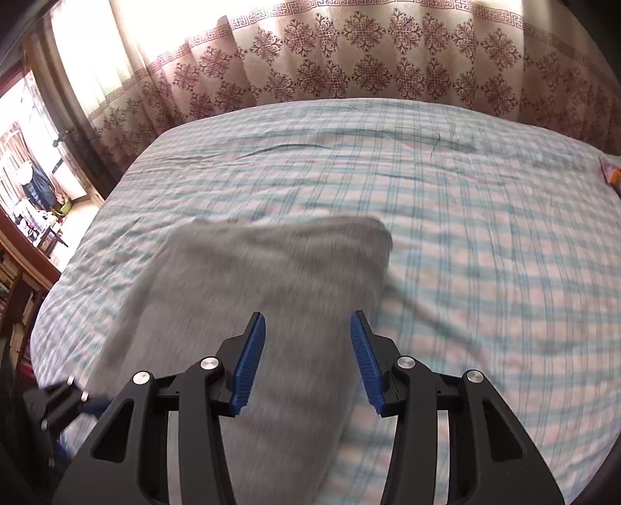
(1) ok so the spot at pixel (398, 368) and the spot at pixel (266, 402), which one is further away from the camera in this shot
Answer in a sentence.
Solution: As for the spot at pixel (398, 368) and the spot at pixel (266, 402), the farther away is the spot at pixel (266, 402).
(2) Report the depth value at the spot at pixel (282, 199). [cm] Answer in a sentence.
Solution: Relative to the camera, the spot at pixel (282, 199) sits at a depth of 31.6 cm.
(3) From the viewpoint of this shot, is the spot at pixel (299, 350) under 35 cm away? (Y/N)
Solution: Y
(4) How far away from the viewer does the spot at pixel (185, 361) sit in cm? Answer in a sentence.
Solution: Relative to the camera, the spot at pixel (185, 361) sits at a depth of 15.8 cm.
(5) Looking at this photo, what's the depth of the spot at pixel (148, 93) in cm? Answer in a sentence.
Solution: The camera sees the spot at pixel (148, 93) at a depth of 67.8 cm.
